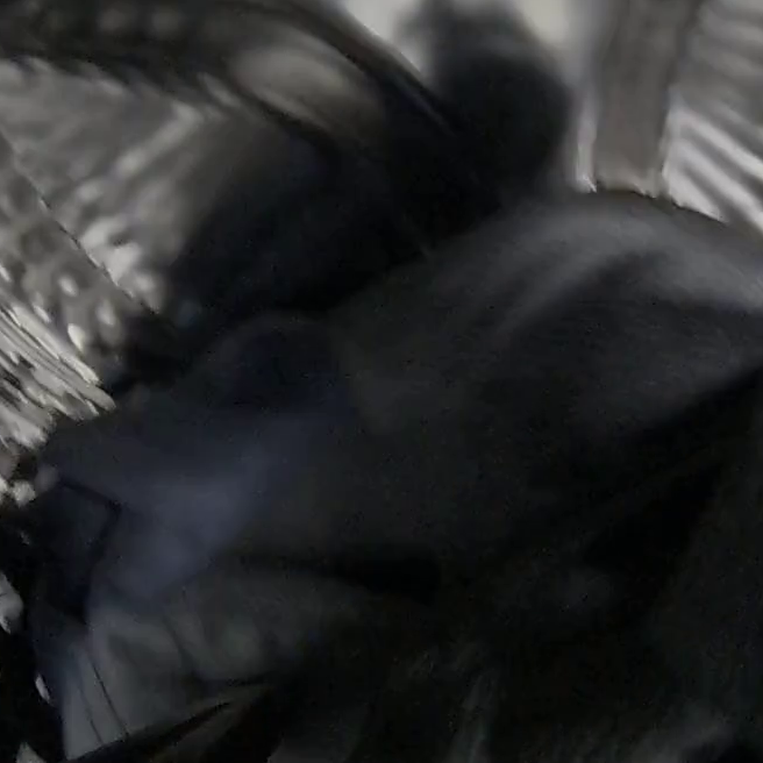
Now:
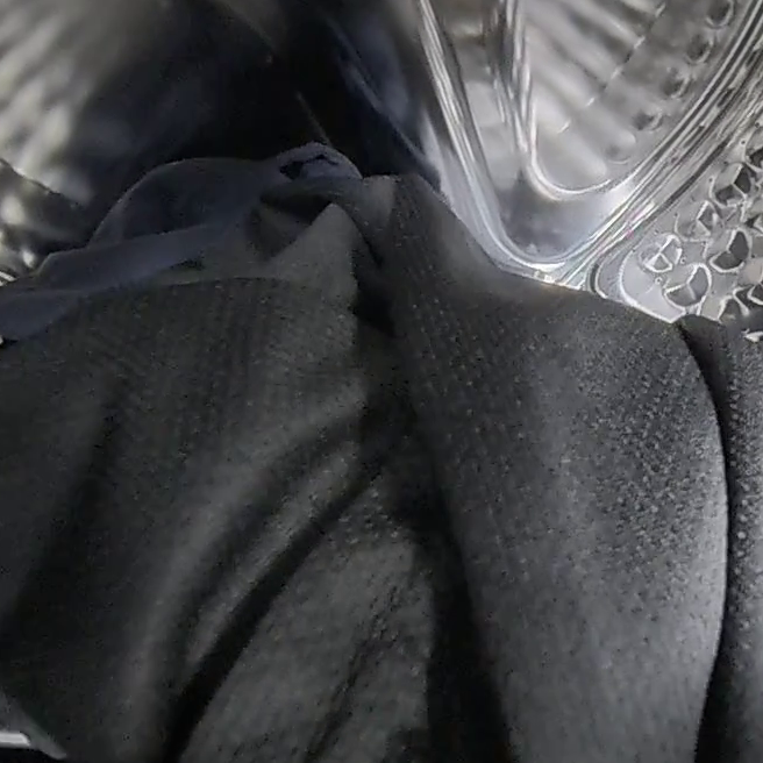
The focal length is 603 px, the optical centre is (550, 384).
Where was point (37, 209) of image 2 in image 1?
[135, 329]
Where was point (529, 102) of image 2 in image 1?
hidden
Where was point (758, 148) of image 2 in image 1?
out of view
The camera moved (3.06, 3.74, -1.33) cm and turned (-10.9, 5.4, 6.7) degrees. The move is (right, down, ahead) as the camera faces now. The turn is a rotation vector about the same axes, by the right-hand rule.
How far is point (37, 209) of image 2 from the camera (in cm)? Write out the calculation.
Match in image 1: (135, 329)
Lens distortion: too large to triangulate
Estimated depth ≈ 22.3 cm
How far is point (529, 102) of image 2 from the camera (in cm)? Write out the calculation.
Match in image 1: hidden, so can't triangulate
Estimated depth ≈ 27.5 cm
